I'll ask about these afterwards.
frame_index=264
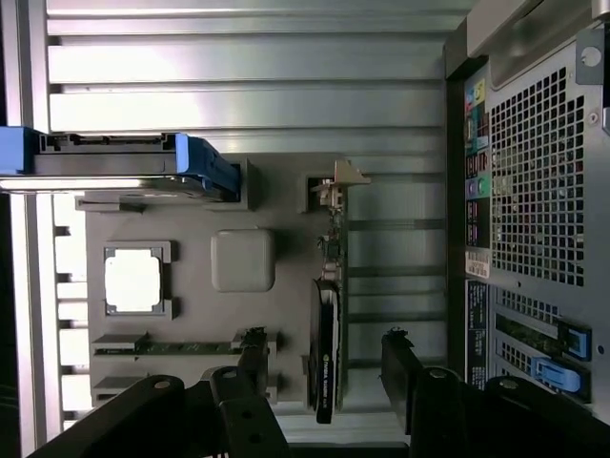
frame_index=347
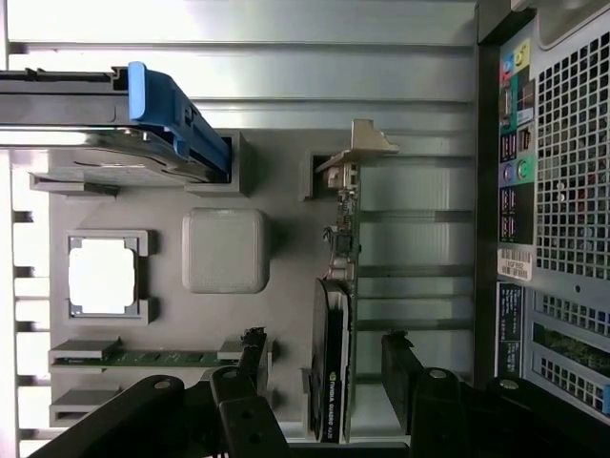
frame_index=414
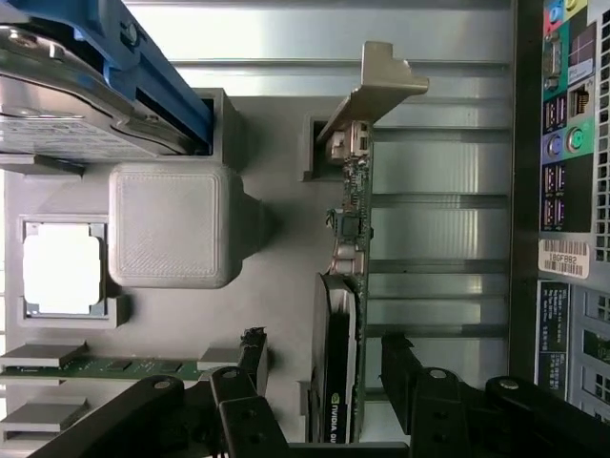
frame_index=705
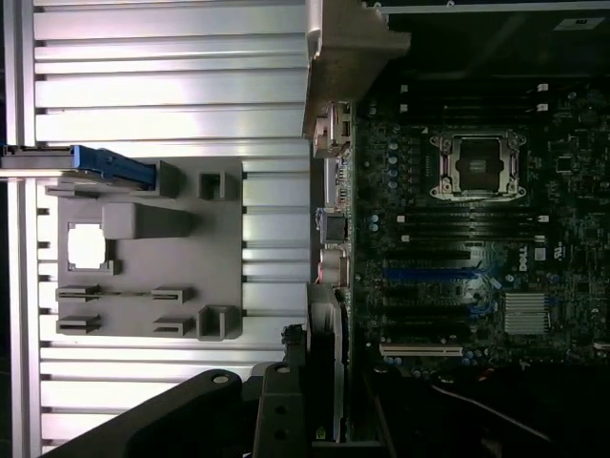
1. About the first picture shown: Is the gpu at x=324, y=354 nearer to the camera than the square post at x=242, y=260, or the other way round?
The square post.
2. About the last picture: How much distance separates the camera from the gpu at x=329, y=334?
12.9 centimeters.
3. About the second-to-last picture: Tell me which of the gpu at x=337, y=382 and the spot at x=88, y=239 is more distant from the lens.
The spot at x=88, y=239.
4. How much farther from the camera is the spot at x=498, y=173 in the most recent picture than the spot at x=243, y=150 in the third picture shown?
17.8 centimeters.
